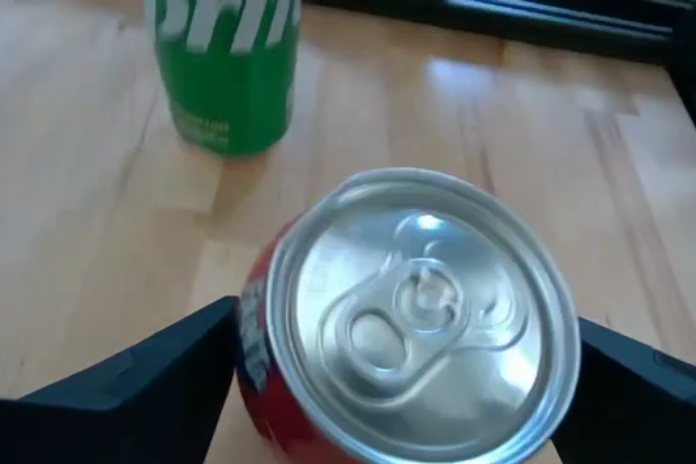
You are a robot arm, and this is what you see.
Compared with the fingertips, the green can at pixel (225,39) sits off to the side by 52 millimetres to the left.
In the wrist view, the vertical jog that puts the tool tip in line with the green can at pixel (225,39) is 73 millimetres up.
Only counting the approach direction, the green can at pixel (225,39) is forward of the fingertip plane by 84 millimetres.
